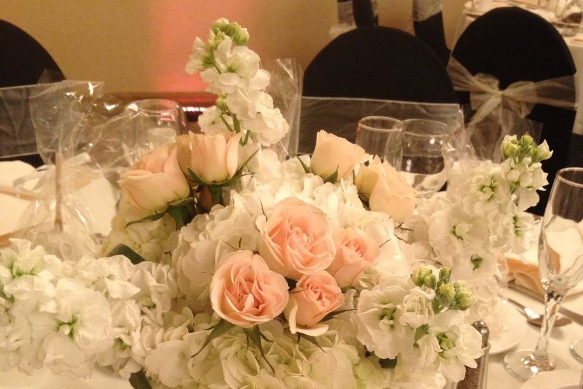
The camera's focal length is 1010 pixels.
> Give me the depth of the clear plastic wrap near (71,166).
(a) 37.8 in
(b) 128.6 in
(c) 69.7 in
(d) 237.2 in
c
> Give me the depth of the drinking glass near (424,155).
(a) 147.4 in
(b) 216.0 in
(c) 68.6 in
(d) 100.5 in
c
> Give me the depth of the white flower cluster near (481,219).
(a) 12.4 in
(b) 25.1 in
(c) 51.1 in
c
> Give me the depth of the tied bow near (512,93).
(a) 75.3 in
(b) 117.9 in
b
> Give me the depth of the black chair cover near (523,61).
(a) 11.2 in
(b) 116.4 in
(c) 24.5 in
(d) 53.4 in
b
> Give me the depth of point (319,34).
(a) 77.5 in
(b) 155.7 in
b
